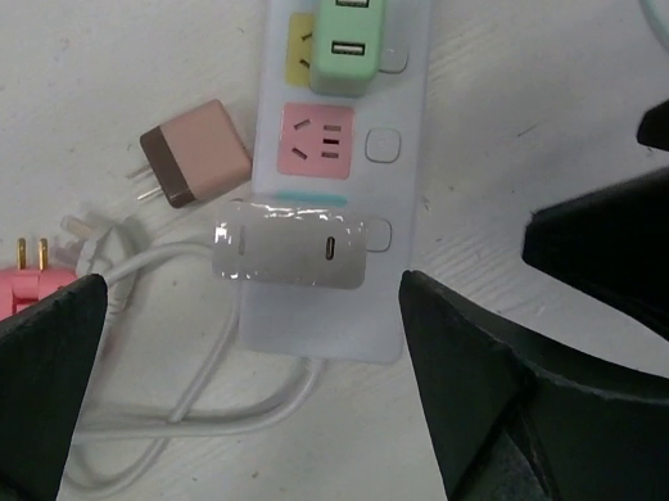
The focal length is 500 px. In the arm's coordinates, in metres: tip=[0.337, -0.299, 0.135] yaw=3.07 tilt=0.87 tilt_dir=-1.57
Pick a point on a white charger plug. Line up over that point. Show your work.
White charger plug: pixel (289, 248)
Spot straight below the gripper: (265, 267)
Error right in the image ≈ 0.009 m
Error up in the image ≈ 0.007 m
Image right, in the arm's axes = (cos(yaw), sin(yaw)) = (cos(3.07), sin(3.07)) = (-0.997, 0.072)
Image up, in the arm's axes = (-sin(yaw), cos(yaw)) = (-0.072, -0.997)
Move = error right × image right + error up × image up = 0.009 × (-0.997, 0.072) + 0.007 × (-0.072, -0.997) = (-0.009, -0.006) m
Target = tip + move = (0.337, -0.299) + (-0.009, -0.006) = (0.328, -0.305) m
Distance to move = √((-0.009)² + (-0.006)²) = 0.011 m
Lined up to begin with (within 0.02 m)? 0.011 < 0.02, so yes
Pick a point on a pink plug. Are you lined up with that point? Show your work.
Pink plug: pixel (10, 289)
Spot straight below the gripper: (265, 267)
Error right in the image ≈ -0.141 m
Error up in the image ≈ -0.021 m
Image right, in the arm's axes = (cos(yaw), sin(yaw)) = (cos(3.07), sin(3.07)) = (-0.997, 0.072)
Image up, in the arm's axes = (-sin(yaw), cos(yaw)) = (-0.072, -0.997)
Move = error right × image right + error up × image up = -0.141 × (-0.997, 0.072) + (-0.021) × (-0.072, -0.997) = (0.142, 0.011) m
Target = tip + move = (0.337, -0.299) + (0.142, 0.011) = (0.479, -0.288) m
Distance to move = √(0.142² + 0.011²) = 0.142 m
Lined up (within 0.02 m)? 0.142 ≥ 0.02, so no
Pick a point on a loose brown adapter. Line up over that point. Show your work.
Loose brown adapter: pixel (193, 152)
Spot straight below the gripper: (265, 267)
Error right in the image ≈ -0.042 m
Error up in the image ≈ 0.048 m
Image right, in the arm's axes = (cos(yaw), sin(yaw)) = (cos(3.07), sin(3.07)) = (-0.997, 0.072)
Image up, in the arm's axes = (-sin(yaw), cos(yaw)) = (-0.072, -0.997)
Move = error right × image right + error up × image up = -0.042 × (-0.997, 0.072) + 0.048 × (-0.072, -0.997) = (0.038, -0.051) m
Target = tip + move = (0.337, -0.299) + (0.038, -0.051) = (0.375, -0.350) m
Distance to move = √(0.038² + (-0.051)²) = 0.064 m
Lined up to begin with (within 0.02 m)? 0.064 ≥ 0.02, so no
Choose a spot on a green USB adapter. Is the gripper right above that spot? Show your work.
Green USB adapter: pixel (348, 32)
Spot straight below the gripper: (265, 267)
Error right in the image ≈ 0.030 m
Error up in the image ≈ 0.087 m
Image right, in the arm's axes = (cos(yaw), sin(yaw)) = (cos(3.07), sin(3.07)) = (-0.997, 0.072)
Image up, in the arm's axes = (-sin(yaw), cos(yaw)) = (-0.072, -0.997)
Move = error right × image right + error up × image up = 0.030 × (-0.997, 0.072) + 0.087 × (-0.072, -0.997) = (-0.036, -0.085) m
Target = tip + move = (0.337, -0.299) + (-0.036, -0.085) = (0.301, -0.384) m
Distance to move = √((-0.036)² + (-0.085)²) = 0.092 m
Lined up (within 0.02 m)? 0.092 ≥ 0.02, so no
